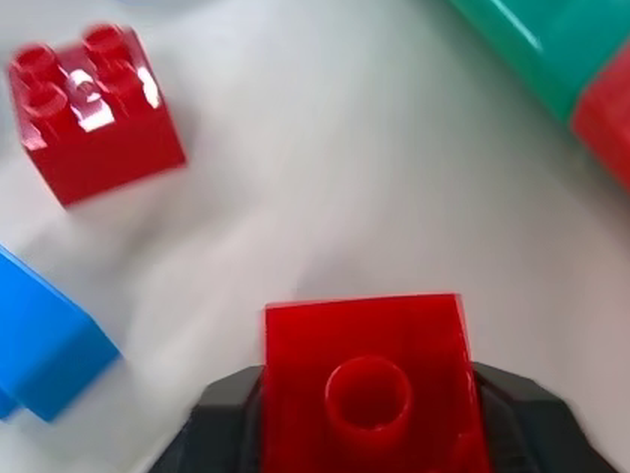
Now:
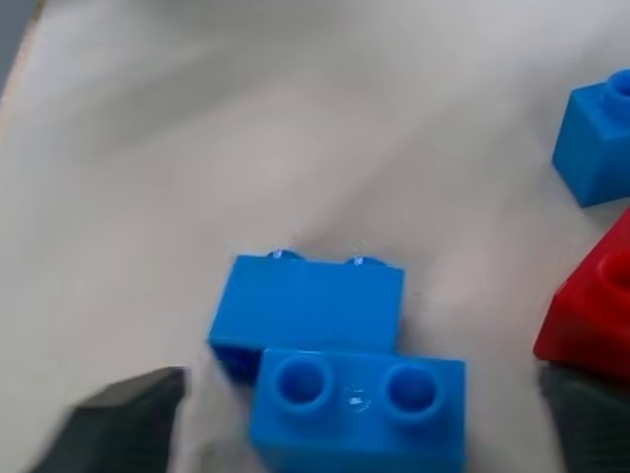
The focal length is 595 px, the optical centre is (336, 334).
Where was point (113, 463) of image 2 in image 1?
on the gripper
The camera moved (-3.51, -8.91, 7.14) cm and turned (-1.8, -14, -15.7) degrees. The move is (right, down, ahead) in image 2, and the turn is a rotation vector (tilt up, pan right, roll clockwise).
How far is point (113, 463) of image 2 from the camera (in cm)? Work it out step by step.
Match in image 1: it moves with the camera, so can't triangulate
Depth by eye ~ 6.8 cm
